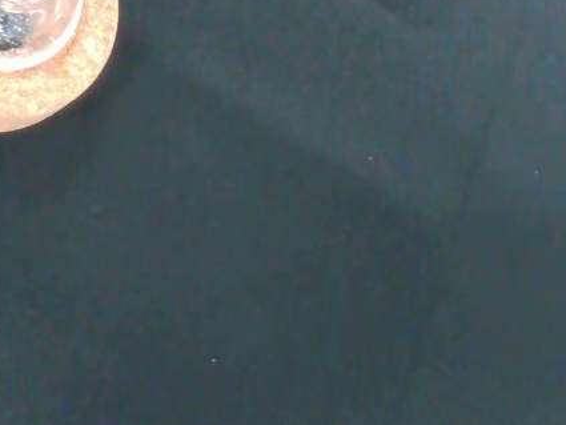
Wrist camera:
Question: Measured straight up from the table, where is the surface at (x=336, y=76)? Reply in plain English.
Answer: The surface at (x=336, y=76) is 0.0 centimetres above the table.

